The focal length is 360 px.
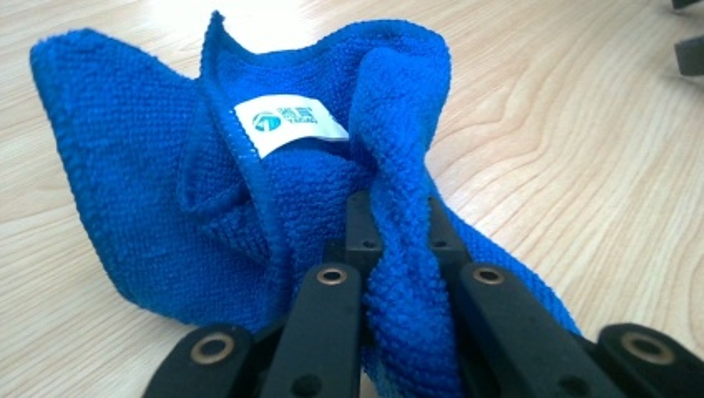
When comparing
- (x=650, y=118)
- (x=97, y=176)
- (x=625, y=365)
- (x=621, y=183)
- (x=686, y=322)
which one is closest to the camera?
(x=625, y=365)

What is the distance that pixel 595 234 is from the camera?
6.32 inches

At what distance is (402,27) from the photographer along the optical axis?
14.1 centimetres

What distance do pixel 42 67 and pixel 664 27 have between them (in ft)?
1.209

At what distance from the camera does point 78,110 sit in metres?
0.084

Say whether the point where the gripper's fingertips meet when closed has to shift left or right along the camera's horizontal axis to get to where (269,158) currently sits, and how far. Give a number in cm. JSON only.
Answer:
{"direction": "left", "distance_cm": 3.5}

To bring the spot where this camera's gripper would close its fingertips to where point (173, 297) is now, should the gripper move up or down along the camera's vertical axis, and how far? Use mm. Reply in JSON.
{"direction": "down", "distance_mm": 20}

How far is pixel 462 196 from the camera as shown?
0.167 m

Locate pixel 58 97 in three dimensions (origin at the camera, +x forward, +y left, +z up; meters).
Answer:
(0.082, 0.067, 0.023)

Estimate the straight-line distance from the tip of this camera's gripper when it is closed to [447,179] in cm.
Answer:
7.0

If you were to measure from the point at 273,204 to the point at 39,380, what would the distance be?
0.324 ft

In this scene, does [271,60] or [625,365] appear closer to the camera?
[625,365]

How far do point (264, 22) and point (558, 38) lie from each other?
199 millimetres

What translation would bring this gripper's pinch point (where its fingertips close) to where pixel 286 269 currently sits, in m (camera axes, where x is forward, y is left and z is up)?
(-0.015, 0.028, -0.012)

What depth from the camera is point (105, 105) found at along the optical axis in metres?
0.087

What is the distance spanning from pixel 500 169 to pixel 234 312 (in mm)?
138

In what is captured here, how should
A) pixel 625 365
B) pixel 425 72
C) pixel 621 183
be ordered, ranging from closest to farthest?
pixel 625 365
pixel 425 72
pixel 621 183

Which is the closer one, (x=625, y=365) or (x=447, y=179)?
(x=625, y=365)

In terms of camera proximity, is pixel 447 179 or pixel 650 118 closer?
pixel 447 179

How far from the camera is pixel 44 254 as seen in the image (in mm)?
137

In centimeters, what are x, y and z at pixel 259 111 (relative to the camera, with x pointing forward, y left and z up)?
(12.9, 3.3, 3.1)

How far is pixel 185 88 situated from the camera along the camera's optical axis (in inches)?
4.43

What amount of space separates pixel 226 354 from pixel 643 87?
27.9cm

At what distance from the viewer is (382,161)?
0.096 meters

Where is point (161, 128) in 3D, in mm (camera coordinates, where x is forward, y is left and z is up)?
(99, 53, 19)

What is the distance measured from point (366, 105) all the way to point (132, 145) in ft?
0.211

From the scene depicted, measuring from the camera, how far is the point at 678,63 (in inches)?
8.95
